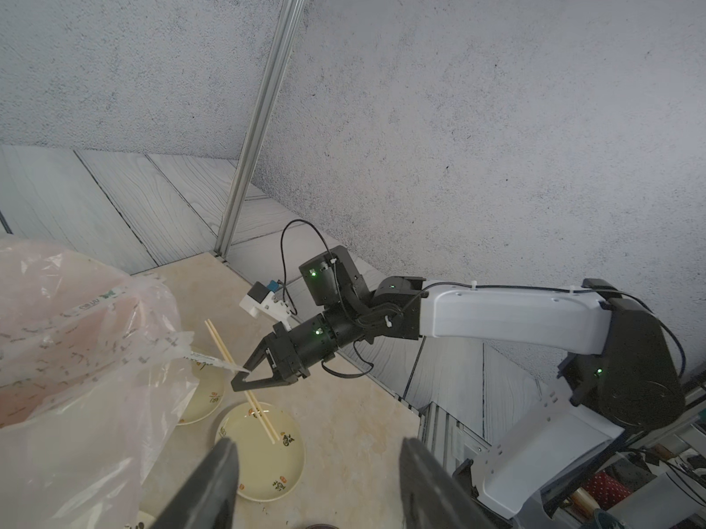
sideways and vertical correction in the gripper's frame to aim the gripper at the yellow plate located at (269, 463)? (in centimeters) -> 6.6 centimeters to the left; 36.9 centimeters down
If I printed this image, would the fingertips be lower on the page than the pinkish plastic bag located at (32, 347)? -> yes
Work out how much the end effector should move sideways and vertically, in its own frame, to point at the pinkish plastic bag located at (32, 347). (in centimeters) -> 25.5 centimeters to the left; 8.6 centimeters down
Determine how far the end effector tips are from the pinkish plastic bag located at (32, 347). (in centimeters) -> roughly 31.0 centimeters
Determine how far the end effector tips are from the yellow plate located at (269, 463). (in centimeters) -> roughly 44.3 centimeters
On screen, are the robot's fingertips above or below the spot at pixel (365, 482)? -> above
